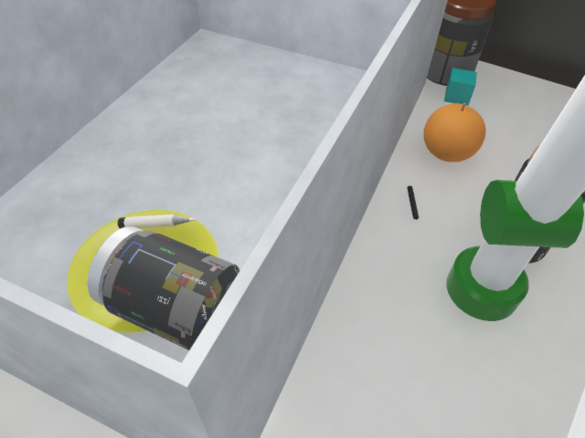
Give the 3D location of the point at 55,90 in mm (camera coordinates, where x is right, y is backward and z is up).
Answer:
(-287, -561, 156)

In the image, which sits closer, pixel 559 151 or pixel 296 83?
pixel 559 151

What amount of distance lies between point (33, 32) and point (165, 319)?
0.372 m

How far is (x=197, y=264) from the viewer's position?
1.205ft

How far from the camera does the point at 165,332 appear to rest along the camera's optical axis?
36.2 cm

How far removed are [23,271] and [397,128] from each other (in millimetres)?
440

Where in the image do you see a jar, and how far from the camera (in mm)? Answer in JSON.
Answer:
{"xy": [159, 283], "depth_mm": 357}

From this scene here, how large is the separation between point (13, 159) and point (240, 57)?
37.0 cm

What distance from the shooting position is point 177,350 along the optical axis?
42.0 centimetres

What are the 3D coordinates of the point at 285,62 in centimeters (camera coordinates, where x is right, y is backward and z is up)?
(-1.1, -73.5, 24.9)

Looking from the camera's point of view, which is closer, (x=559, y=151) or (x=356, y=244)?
(x=559, y=151)

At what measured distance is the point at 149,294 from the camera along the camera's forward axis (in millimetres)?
357

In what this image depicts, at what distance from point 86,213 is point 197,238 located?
0.143m

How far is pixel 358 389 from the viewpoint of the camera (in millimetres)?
403

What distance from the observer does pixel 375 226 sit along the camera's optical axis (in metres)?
0.522

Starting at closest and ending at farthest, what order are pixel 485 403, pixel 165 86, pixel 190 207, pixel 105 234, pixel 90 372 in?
pixel 90 372 → pixel 485 403 → pixel 105 234 → pixel 190 207 → pixel 165 86

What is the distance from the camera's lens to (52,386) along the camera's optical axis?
1.139ft

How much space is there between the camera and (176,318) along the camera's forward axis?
351mm
